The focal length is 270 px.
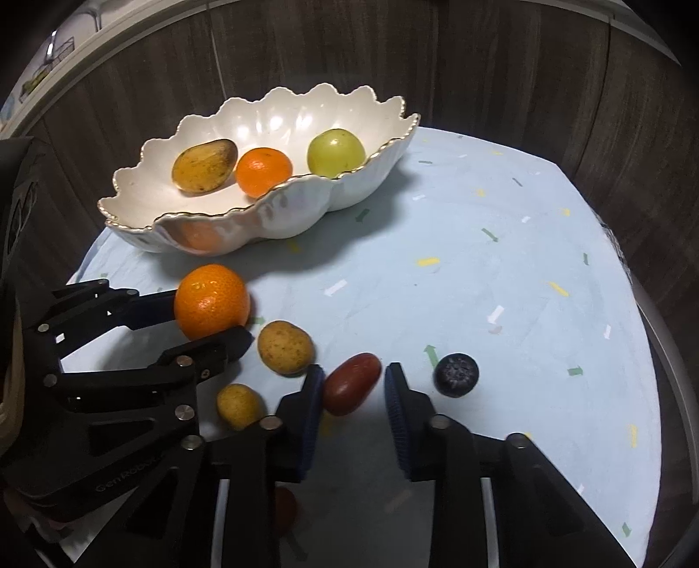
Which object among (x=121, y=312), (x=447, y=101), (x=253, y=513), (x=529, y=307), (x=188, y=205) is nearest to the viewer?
(x=253, y=513)

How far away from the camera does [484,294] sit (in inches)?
5.85

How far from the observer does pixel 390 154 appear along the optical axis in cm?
13.5

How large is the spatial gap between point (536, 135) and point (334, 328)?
42.6 centimetres

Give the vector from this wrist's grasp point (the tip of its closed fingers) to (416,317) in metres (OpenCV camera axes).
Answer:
(0.034, -0.028, 0.015)

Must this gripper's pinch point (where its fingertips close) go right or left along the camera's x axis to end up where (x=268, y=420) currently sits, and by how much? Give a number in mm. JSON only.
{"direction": "left", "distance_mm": 27}

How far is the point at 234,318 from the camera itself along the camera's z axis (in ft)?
0.428

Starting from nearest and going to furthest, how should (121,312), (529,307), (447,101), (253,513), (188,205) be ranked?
(253,513) < (121,312) < (529,307) < (188,205) < (447,101)

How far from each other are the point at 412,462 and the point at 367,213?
0.574 feet

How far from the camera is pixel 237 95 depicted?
351mm

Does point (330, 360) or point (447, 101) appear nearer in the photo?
point (330, 360)

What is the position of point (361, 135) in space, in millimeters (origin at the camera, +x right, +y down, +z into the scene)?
(9, -168, 234)

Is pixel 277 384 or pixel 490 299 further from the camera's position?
pixel 490 299

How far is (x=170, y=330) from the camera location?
14.5 centimetres

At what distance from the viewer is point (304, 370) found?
0.129 metres

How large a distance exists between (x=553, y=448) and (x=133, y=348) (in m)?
0.259

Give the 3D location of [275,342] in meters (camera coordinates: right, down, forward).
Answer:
(-0.034, 0.018, 0.116)

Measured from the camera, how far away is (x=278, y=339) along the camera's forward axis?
4.59 inches

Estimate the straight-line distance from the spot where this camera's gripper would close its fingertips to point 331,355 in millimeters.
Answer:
16

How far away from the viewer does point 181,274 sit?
17.3 cm

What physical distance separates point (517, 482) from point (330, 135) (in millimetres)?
227

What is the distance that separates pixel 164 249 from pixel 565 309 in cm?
26.8

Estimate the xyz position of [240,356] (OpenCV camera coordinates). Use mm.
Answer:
(-60, 29, 133)

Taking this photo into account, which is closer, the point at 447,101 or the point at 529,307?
the point at 529,307

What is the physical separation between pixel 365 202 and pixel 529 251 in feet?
0.444

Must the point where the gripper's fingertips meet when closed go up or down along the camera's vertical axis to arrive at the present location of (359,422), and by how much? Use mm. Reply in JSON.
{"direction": "down", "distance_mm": 18}

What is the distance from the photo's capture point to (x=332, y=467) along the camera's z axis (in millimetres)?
102
